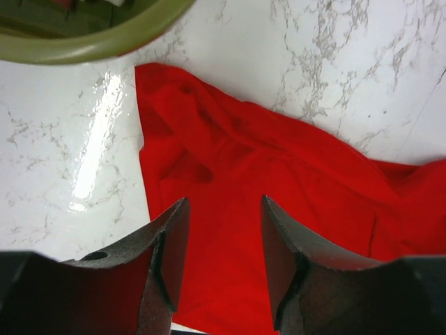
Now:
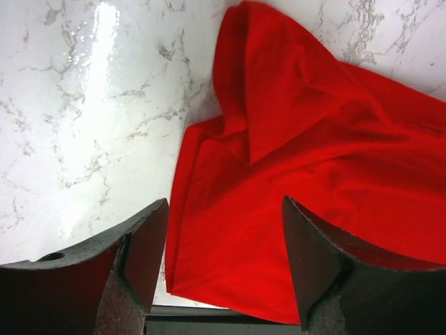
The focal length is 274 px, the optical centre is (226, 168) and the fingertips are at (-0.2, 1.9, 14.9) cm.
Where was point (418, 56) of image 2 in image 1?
[357, 110]
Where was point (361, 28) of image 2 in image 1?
[312, 91]
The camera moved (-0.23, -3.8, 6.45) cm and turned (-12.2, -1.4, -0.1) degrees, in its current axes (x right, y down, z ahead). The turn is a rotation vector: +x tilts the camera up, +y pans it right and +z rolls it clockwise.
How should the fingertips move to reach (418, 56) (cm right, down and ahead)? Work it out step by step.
In image 1: (357, 110)
Lens distortion: small
Without the rotation = (357, 110) rotated by (12.2, 1.4, 0.1) degrees = (375, 44)
Shift in x = 375 - 418 = -43 px
Pixels from centre = 375 - 226 = 149 px
Depth = (focal length * move right - pixels from centre * move ahead) / shift = (274 * (-0.23) - 149 * 6.45) / (-43) = (-63.02 - 961.05) / (-43) = -1024.07 / (-43) = 23.8 cm
Right of the camera: about 16.9 cm
Down from the camera: about -9.9 cm
Offset = (right, down, depth) - fingertips = (16.9, -9.9, 23.8) - (-0.2, 1.9, 14.9) = (17.1, -11.8, 8.9) cm
Between the fingers? no
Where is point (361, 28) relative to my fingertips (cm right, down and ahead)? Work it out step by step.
In image 1: (312, 91)
Lens distortion: small
Without the rotation = (312, 91) rotated by (12.2, 1.4, 0.1) degrees = (328, 22)
Shift in x = 328 - 361 = -33 px
Pixels from centre = 328 - 226 = 102 px
Depth = (focal length * move right - pixels from centre * move ahead) / shift = (274 * (-0.23) - 102 * 6.45) / (-33) = (-63.02 - 657.9) / (-33) = -720.92 / (-33) = 21.8 cm
Right of the camera: about 10.9 cm
Down from the camera: about -11.3 cm
Offset = (right, down, depth) - fingertips = (10.9, -11.3, 21.8) - (-0.2, 1.9, 14.9) = (11.1, -13.2, 6.9) cm
Between the fingers? no
